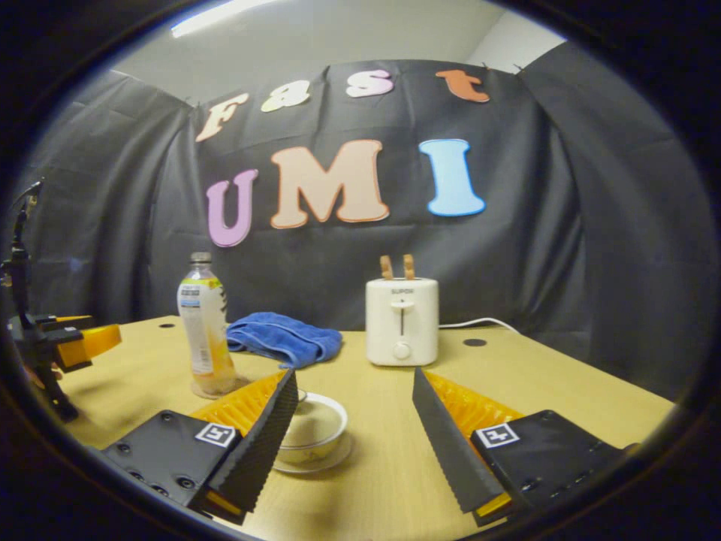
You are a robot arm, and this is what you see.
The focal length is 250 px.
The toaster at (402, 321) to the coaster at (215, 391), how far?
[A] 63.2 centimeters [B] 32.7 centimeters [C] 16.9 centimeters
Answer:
B
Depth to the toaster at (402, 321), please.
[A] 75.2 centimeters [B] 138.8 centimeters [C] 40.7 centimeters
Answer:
C
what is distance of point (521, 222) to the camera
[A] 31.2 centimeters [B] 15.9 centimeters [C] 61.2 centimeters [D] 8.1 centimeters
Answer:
C
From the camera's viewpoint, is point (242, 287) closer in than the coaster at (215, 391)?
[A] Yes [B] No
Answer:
B
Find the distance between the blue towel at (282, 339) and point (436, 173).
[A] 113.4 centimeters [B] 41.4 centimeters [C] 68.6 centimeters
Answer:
C
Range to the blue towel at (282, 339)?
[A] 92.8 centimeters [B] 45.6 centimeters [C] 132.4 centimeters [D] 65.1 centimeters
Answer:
B
